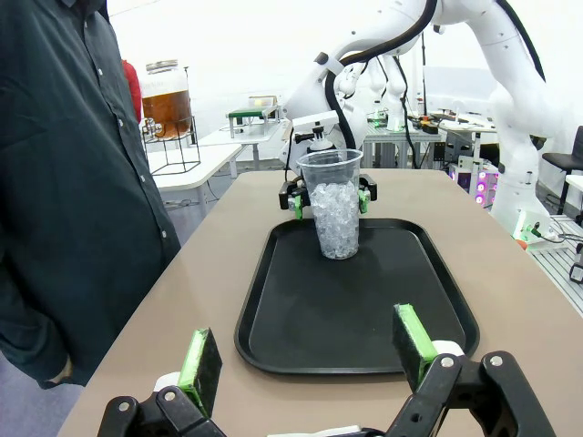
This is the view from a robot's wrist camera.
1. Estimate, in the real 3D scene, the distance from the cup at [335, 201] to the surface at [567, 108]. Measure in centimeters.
342.7 cm
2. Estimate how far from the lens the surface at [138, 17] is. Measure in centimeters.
330.7 cm
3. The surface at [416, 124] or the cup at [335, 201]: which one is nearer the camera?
The cup at [335, 201]
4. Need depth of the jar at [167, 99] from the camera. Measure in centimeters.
93.9 cm
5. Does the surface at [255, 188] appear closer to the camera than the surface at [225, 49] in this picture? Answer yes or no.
Yes
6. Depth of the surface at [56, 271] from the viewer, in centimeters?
35.1 cm
